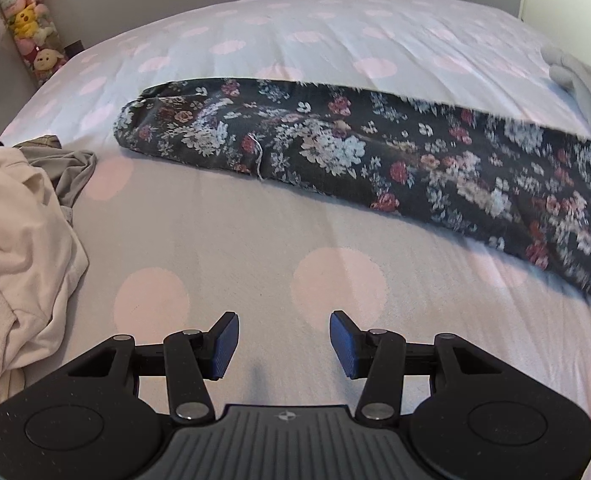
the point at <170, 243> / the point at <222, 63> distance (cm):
34.4
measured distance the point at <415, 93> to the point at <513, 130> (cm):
14.0
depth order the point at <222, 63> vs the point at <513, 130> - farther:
point at <222, 63>
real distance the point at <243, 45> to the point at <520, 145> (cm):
47.3
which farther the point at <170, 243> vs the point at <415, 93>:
point at <415, 93>
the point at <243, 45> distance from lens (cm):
48.0
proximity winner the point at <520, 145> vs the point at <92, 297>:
point at <92, 297>
